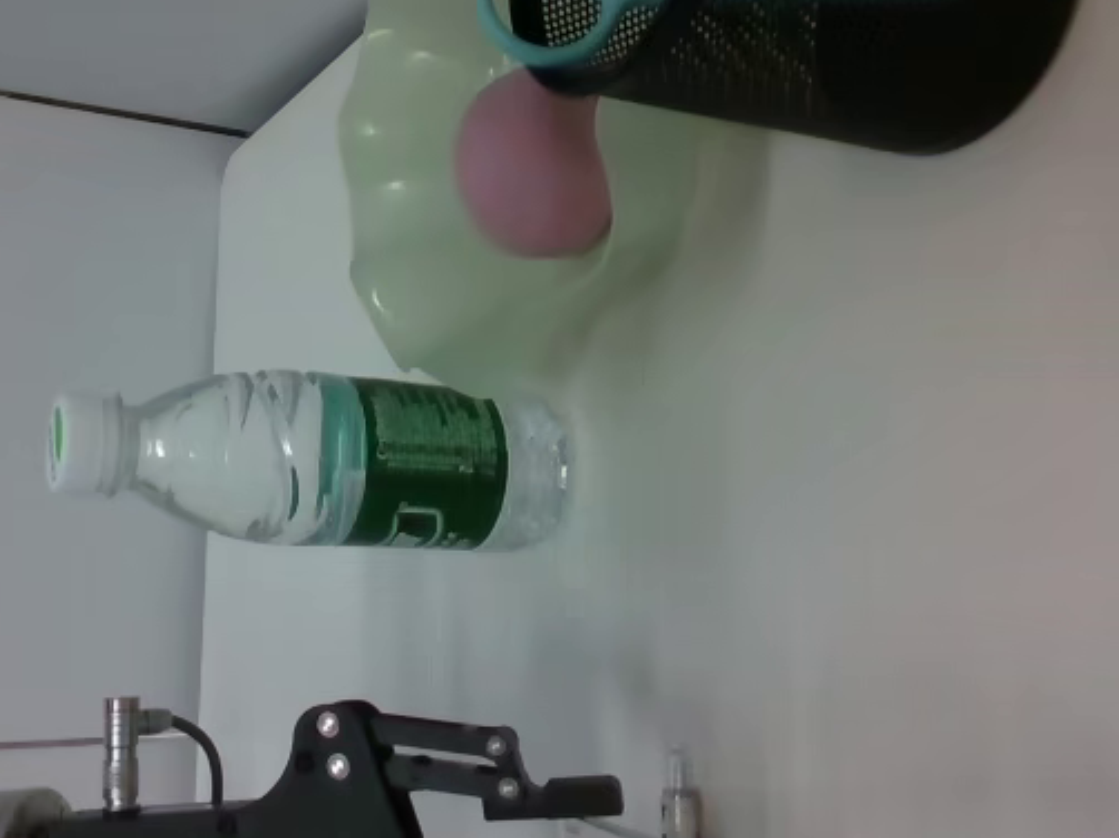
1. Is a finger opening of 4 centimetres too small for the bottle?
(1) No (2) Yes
(2) Yes
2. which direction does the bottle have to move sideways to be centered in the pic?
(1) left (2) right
(2) right
